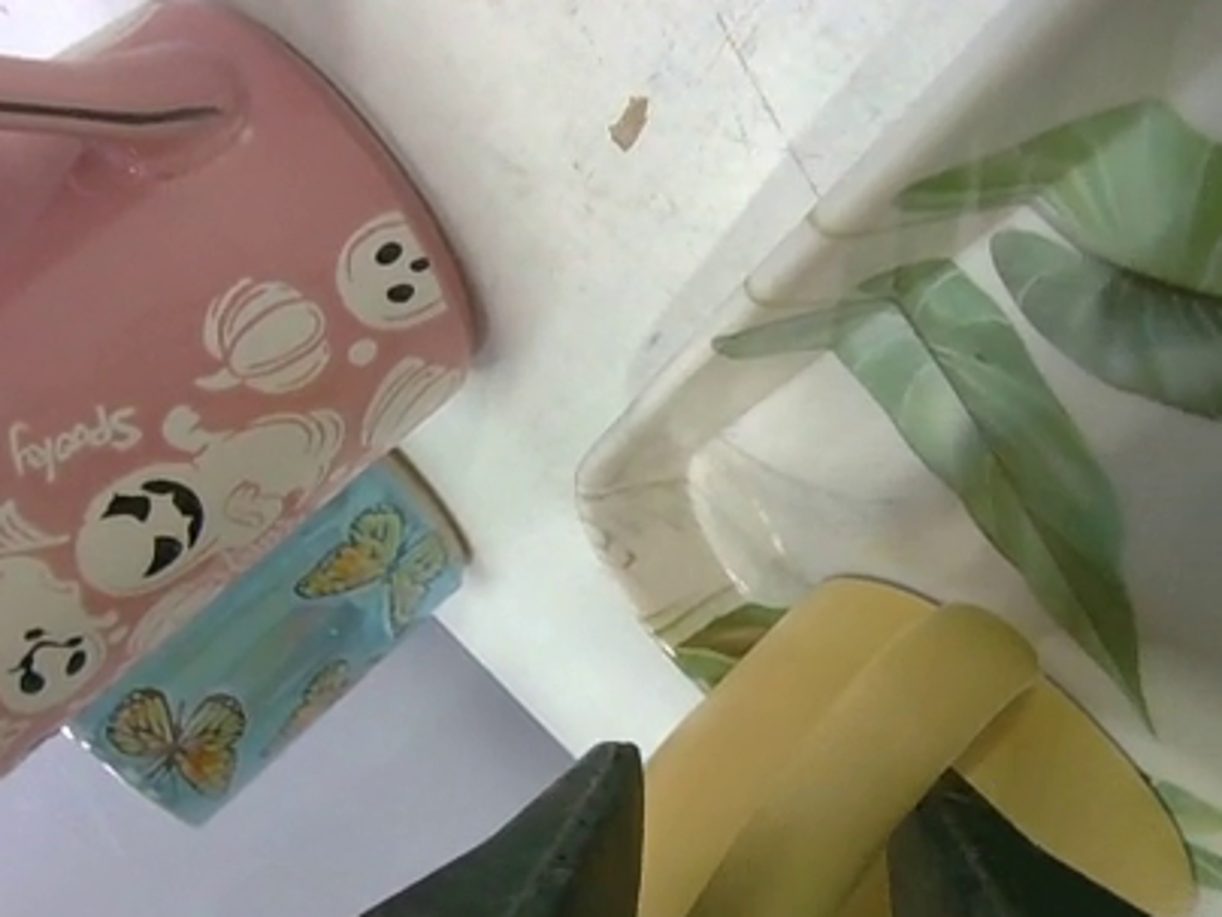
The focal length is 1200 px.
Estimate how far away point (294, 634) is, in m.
0.33
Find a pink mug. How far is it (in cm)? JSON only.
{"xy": [146, 301], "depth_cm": 18.0}
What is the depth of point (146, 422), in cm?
18.3
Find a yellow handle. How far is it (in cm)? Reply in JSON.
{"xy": [872, 721], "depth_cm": 13.6}
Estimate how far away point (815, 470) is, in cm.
17.2
